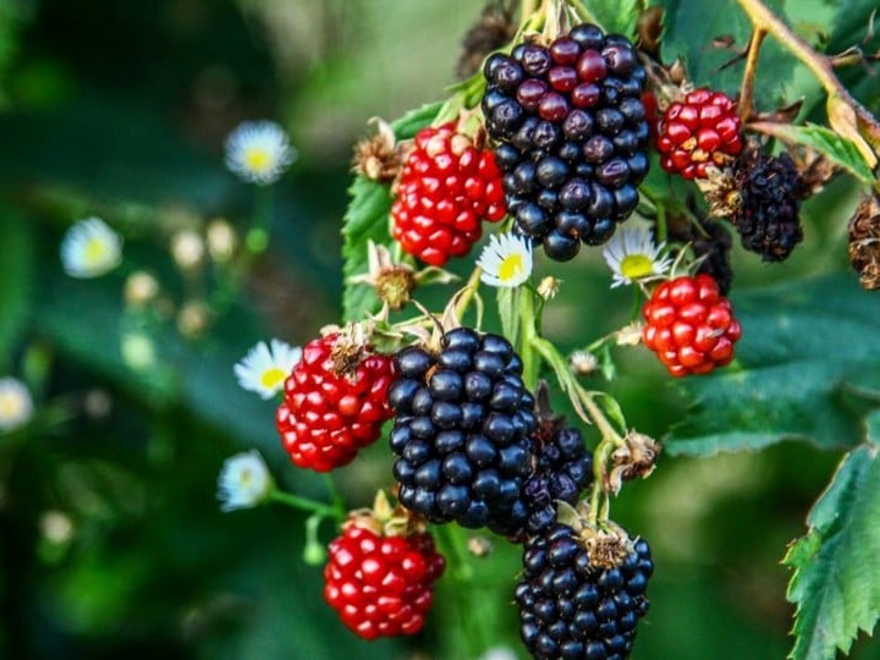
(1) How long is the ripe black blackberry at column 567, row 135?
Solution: 2.6 cm
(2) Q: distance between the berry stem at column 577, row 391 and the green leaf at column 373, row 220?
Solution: 3.5 cm
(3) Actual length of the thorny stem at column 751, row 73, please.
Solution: 1.1 cm
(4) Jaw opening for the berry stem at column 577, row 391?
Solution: 0.2 cm
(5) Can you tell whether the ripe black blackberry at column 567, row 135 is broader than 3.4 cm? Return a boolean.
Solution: false
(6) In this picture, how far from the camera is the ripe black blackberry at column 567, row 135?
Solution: 22.0 cm
